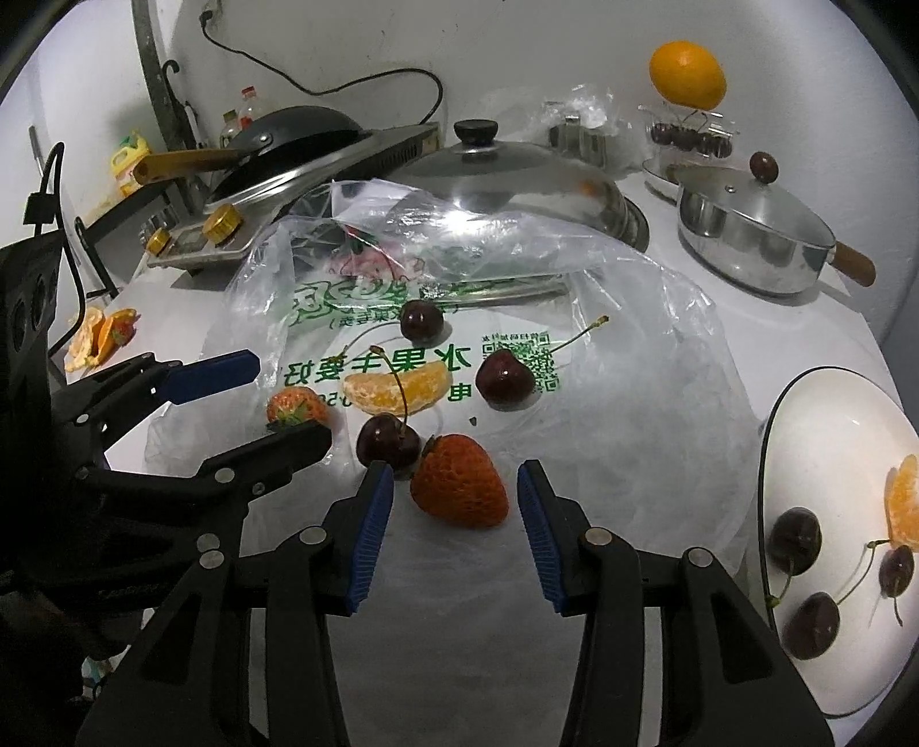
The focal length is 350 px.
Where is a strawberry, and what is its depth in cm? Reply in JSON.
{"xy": [458, 483], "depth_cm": 12.5}
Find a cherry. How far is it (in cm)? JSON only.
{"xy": [419, 317], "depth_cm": 20.5}
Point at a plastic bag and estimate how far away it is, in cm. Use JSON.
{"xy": [454, 649], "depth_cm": 10.1}
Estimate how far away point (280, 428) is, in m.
0.160
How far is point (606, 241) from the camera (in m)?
0.157
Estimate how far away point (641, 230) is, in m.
0.280
